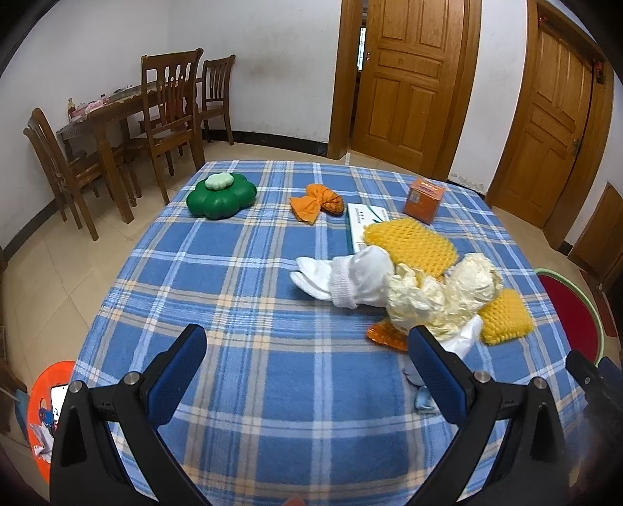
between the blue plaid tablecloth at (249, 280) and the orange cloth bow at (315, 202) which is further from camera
the orange cloth bow

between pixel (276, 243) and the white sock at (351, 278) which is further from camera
pixel (276, 243)

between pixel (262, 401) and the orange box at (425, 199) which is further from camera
the orange box at (425, 199)

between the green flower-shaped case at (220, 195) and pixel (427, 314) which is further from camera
the green flower-shaped case at (220, 195)

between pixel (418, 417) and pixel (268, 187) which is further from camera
pixel (268, 187)

